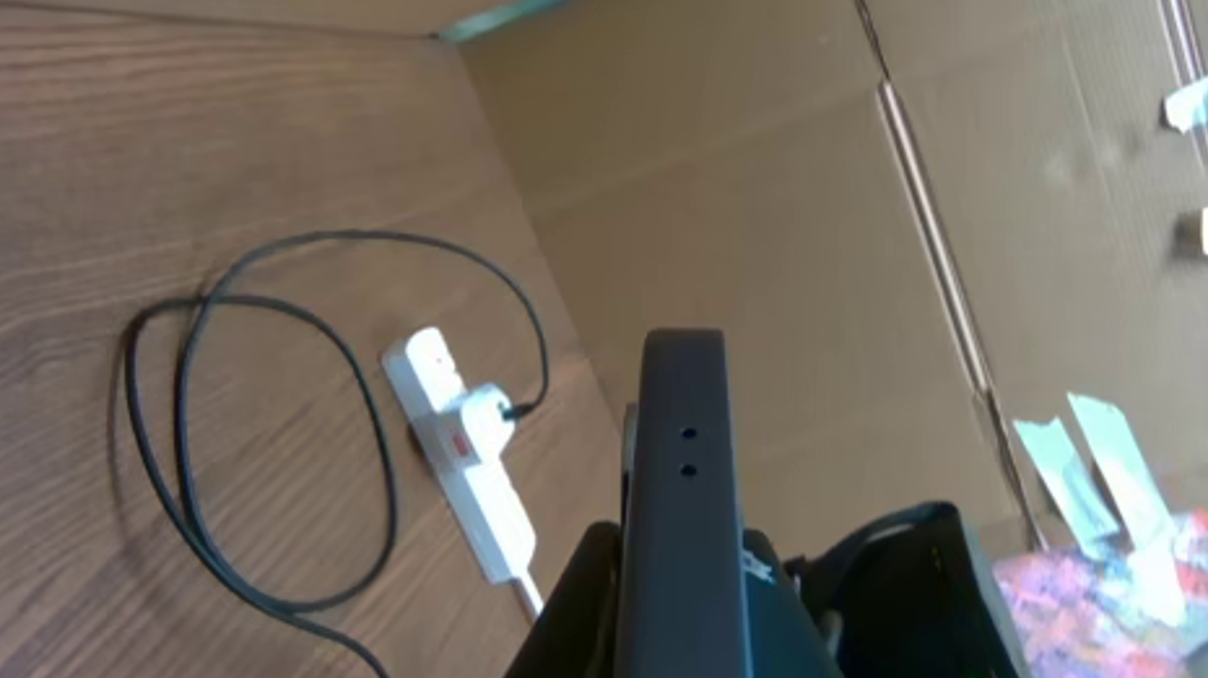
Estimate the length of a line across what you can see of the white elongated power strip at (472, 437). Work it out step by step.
Actual size ≈ 20.6 cm
Endpoints: (419, 332), (532, 557)
Size in pixels = √((532 - 419)² + (557 - 332)²) = 252 px
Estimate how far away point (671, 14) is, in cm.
93.2
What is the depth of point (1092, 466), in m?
0.989
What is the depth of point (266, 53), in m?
0.617
